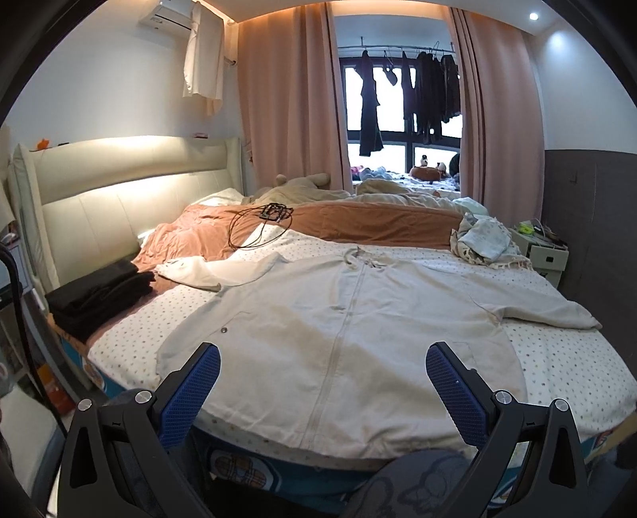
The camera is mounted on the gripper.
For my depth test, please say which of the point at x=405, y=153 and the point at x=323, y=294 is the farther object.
the point at x=405, y=153

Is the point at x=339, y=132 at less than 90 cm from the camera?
no

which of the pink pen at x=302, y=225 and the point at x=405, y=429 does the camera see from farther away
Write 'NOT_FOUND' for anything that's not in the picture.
NOT_FOUND

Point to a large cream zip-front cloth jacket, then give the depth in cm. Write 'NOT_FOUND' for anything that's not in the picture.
x=339, y=319, 50.2 cm

